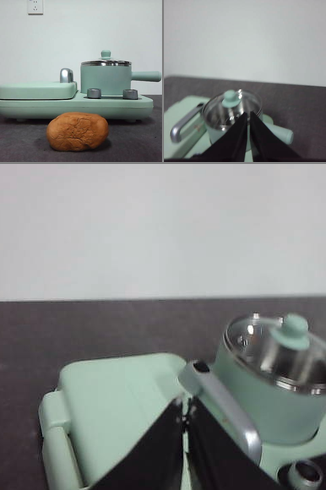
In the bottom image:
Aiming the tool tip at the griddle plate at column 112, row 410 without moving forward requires 76mm left and 160mm down.
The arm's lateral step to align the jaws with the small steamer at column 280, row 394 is 104mm right.
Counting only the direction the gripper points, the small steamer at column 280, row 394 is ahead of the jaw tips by 250mm.
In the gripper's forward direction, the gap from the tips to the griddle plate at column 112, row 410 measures 228mm.
